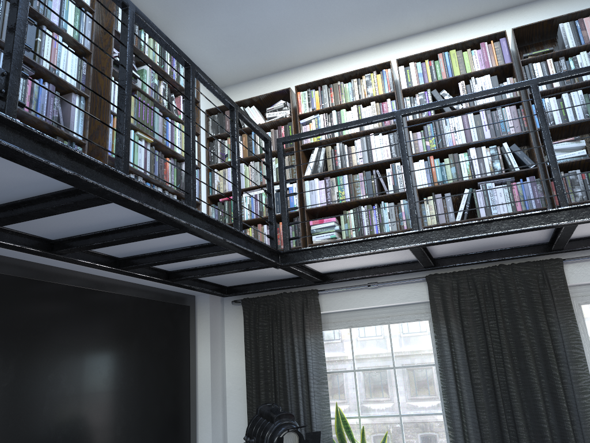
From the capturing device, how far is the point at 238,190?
117 inches

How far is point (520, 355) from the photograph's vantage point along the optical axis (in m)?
3.47

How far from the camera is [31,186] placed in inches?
77.8

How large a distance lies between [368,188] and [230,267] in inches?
50.3

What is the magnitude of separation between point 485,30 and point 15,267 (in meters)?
3.93

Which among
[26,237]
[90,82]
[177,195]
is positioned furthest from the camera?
[177,195]

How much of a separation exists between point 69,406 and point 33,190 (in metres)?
1.47

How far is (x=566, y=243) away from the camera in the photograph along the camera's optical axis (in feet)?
11.1

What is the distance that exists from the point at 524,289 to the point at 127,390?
278 cm

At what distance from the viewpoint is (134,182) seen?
2022 millimetres

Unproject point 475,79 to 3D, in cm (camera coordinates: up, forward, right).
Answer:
(94, 395, 140)

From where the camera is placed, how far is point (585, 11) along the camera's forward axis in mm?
3797

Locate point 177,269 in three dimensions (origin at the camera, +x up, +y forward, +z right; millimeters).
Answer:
(-487, 3623, -836)

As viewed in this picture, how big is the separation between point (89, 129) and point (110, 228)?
2.49 ft

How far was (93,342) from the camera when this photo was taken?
10.2 feet

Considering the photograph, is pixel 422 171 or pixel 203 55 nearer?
pixel 422 171

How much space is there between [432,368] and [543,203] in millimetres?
1458

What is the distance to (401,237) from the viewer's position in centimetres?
315

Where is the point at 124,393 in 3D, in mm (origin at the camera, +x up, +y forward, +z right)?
(-1232, 3278, -1097)

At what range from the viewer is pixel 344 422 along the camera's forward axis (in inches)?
150

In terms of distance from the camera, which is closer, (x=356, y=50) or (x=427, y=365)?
(x=427, y=365)

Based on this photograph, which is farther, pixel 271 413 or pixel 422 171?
pixel 422 171

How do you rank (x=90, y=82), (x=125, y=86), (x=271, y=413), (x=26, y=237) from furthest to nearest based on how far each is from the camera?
(x=271, y=413), (x=90, y=82), (x=26, y=237), (x=125, y=86)
